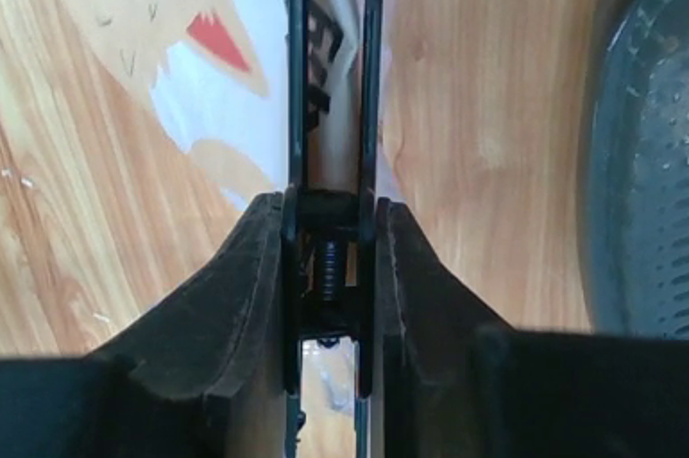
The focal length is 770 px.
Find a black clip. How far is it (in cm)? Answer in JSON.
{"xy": [326, 215], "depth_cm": 13.0}
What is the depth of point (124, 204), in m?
0.376
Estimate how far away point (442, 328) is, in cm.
8.2
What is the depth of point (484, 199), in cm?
38.7
